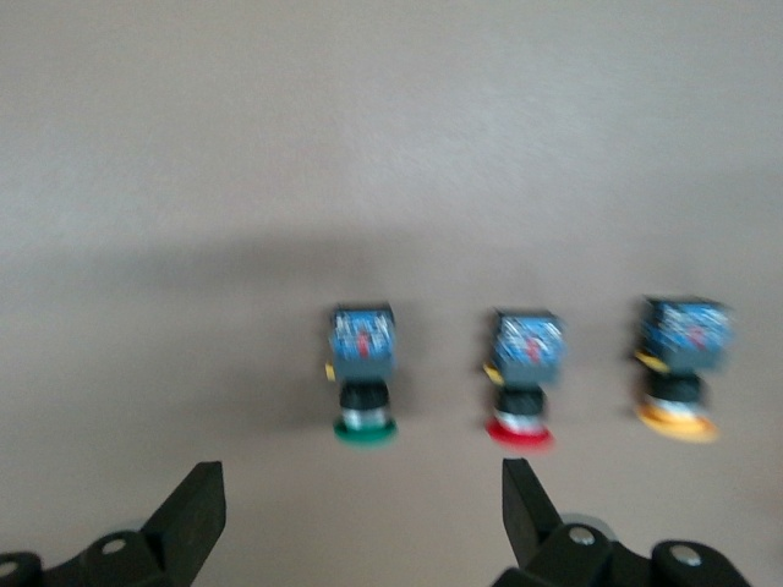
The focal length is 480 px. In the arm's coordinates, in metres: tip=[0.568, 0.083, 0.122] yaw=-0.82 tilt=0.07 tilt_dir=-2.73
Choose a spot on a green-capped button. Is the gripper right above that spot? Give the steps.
Green-capped button: pixel (363, 368)
Going straight down, the gripper lands at: (376, 374)
Gap right in the image ≈ -0.007 m
Gap up in the image ≈ 0.004 m
Image right, in the arm's axes = (cos(yaw), sin(yaw)) = (cos(-0.82), sin(-0.82)) = (0.682, -0.731)
Image up, in the arm's axes = (-sin(yaw), cos(yaw)) = (0.731, 0.682)
Move = gap right × image right + gap up × image up = -0.007 × (0.682, -0.731) + 0.004 × (0.731, 0.682) = (-0.002, 0.008) m
Goal = tip + move = (0.568, 0.083) + (-0.002, 0.008) = (0.566, 0.091) m
Distance to move = √((-0.002)² + 0.008²) = 0.008 m
Lined up (within 0.02 m)? 0.008 < 0.02, so yes
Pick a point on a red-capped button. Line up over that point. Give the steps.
Red-capped button: pixel (523, 368)
Going straight down, the gripper lands at: (376, 374)
Gap right in the image ≈ 0.080 m
Gap up in the image ≈ 0.002 m
Image right, in the arm's axes = (cos(yaw), sin(yaw)) = (cos(-0.82), sin(-0.82)) = (0.682, -0.731)
Image up, in the arm's axes = (-sin(yaw), cos(yaw)) = (0.731, 0.682)
Move = gap right × image right + gap up × image up = 0.080 × (0.682, -0.731) + 0.002 × (0.731, 0.682) = (0.056, -0.057) m
Goal = tip + move = (0.568, 0.083) + (0.056, -0.057) = (0.624, 0.026) m
Distance to move = √(0.056² + (-0.057)²) = 0.080 m
Lined up before the move (within 0.02 m)? 0.080 ≥ 0.02, so no
